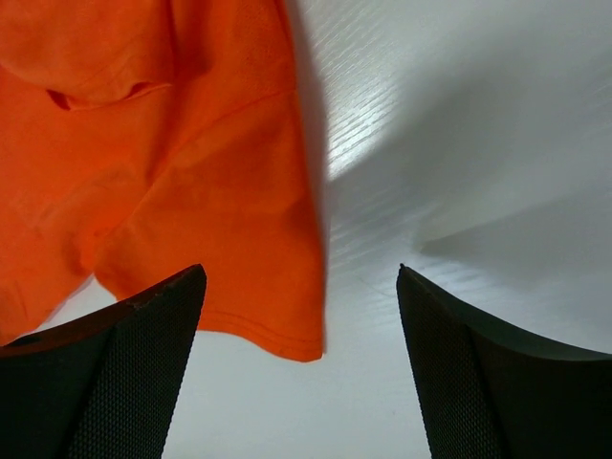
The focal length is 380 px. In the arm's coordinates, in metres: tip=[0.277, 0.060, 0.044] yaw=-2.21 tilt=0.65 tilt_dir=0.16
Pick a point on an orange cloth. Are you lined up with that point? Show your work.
Orange cloth: at (151, 148)
Where the gripper would land if lowered vertically: (335, 242)
Offset right in the image ~ -0.099 m
Offset up in the image ~ 0.036 m
Image right, in the arm's axes = (cos(yaw), sin(yaw)) = (cos(-2.21), sin(-2.21)) = (-0.597, -0.803)
Image up, in the arm's axes = (-sin(yaw), cos(yaw)) = (0.803, -0.597)
Move = offset right * image right + offset up * image up = -0.099 * (-0.597, -0.803) + 0.036 * (0.803, -0.597) = (0.088, 0.058) m
New position = tip + move = (0.277, 0.060) + (0.088, 0.058) = (0.365, 0.118) m
Length of the move = sqrt(0.088**2 + 0.058**2) = 0.105 m
Lined up (within 0.02 m)? 0.105 >= 0.02, so no
